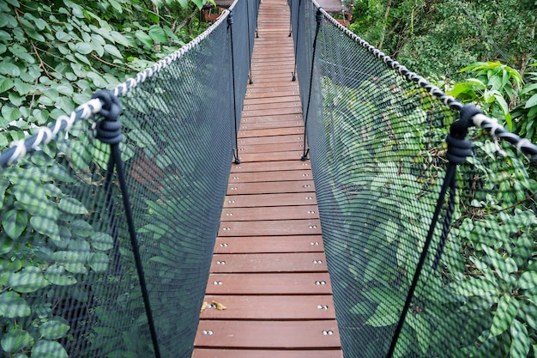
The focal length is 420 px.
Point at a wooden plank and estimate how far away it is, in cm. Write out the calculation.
Pixel: (268, 334)
Opposite edges: (198, 334), (337, 334)
Apparent span = 337 - 198 = 139 px
Actual span: about 63.3 cm
Depth = focal length * actual span / apparent span = 420 * 63.3 / 139 = 191.3 cm
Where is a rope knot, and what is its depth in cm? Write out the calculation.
Pixel: (460, 134)
Opposite edges: (454, 163), (469, 105)
Apparent span = sqrt((469 - 454)^2 + (163 - 105)^2) = 60 px
Actual span: about 14.4 cm
Depth = focal length * actual span / apparent span = 420 * 14.4 / 60 = 100.8 cm
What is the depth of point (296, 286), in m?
2.125
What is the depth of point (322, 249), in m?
2.333
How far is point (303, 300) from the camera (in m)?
2.049
